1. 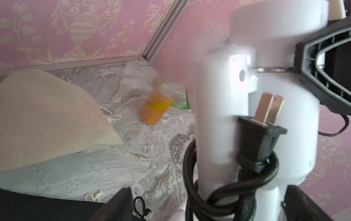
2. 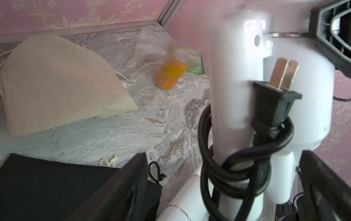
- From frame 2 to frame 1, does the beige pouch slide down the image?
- yes
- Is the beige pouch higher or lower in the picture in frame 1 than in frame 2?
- lower
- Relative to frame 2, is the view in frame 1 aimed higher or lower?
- higher
